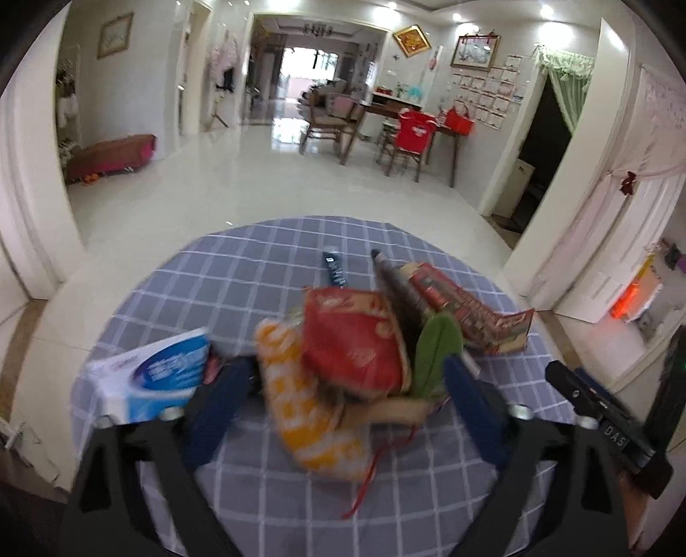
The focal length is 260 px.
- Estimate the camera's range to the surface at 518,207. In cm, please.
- approximately 251 cm
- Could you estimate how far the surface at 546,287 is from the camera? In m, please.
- approximately 1.36 m
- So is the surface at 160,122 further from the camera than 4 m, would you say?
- no
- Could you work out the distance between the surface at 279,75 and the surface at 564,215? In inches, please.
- approximately 184 in
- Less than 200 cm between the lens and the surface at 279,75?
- no
